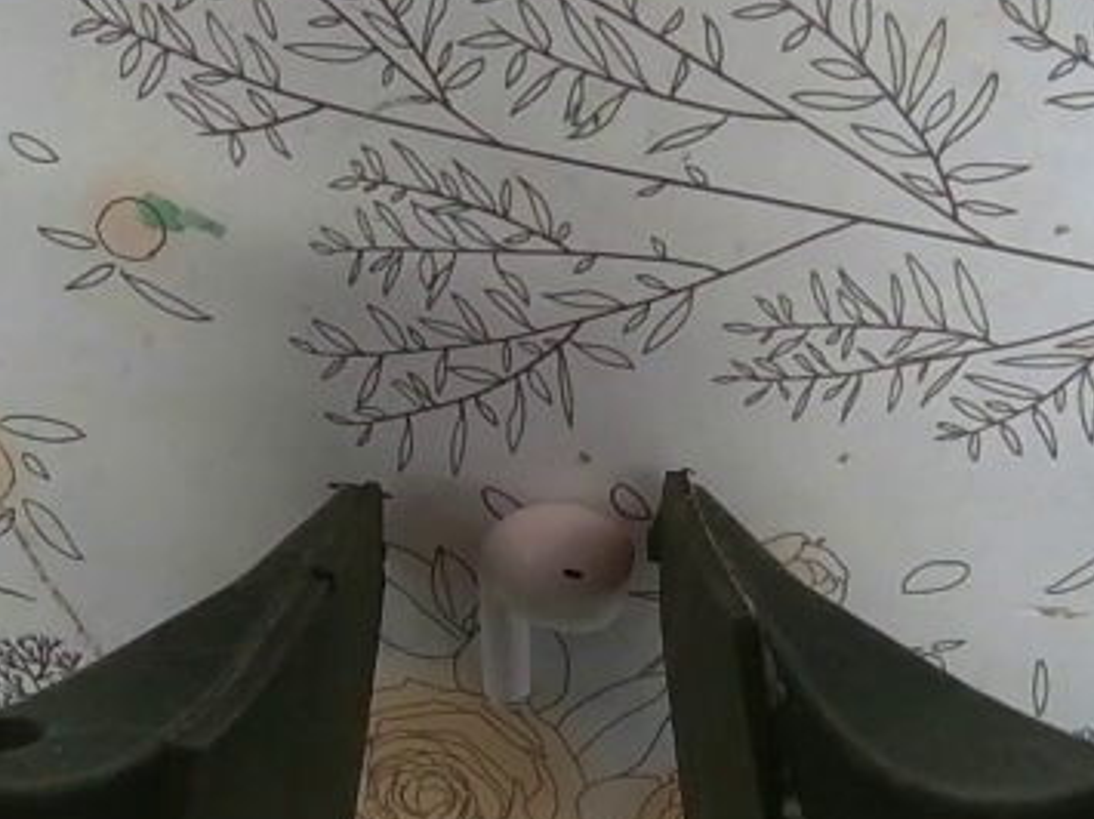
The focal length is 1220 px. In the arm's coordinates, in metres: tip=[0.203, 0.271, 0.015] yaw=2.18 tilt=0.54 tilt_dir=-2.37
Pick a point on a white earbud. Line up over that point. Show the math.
White earbud: at (553, 564)
Going straight down, the gripper lands at: (523, 502)
Gap right in the picture ≈ 0.004 m
Gap up in the picture ≈ -0.008 m
Picture right, in the arm's axes = (cos(yaw), sin(yaw)) = (cos(2.18), sin(2.18)) = (-0.572, 0.820)
Picture up, in the arm's axes = (-sin(yaw), cos(yaw)) = (-0.820, -0.572)
Move = gap right × picture right + gap up × picture up = 0.004 × (-0.572, 0.820) + (-0.008) × (-0.820, -0.572) = (0.004, 0.008) m
Goal = tip + move = (0.203, 0.271) + (0.004, 0.008) = (0.207, 0.279) m
Distance to move = √(0.004² + 0.008²) = 0.009 m
Lined up already (within 0.02 m)? 0.009 < 0.02, so yes
